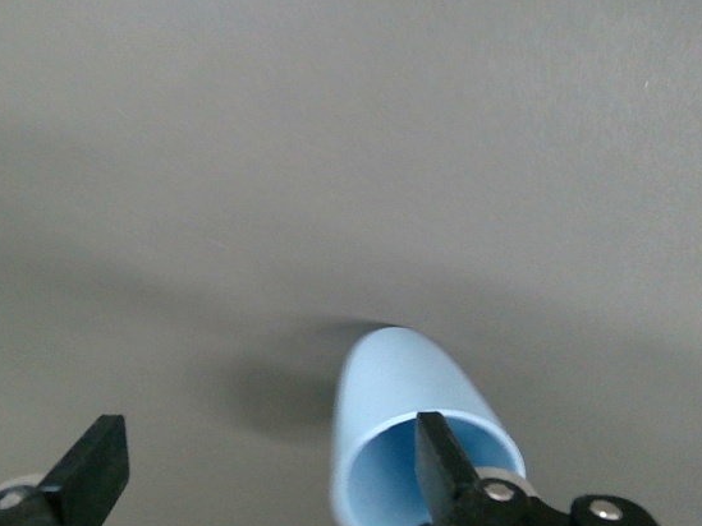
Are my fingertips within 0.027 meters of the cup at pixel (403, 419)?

No

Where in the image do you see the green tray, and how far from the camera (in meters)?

Not in the image

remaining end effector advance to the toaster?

No toaster in view

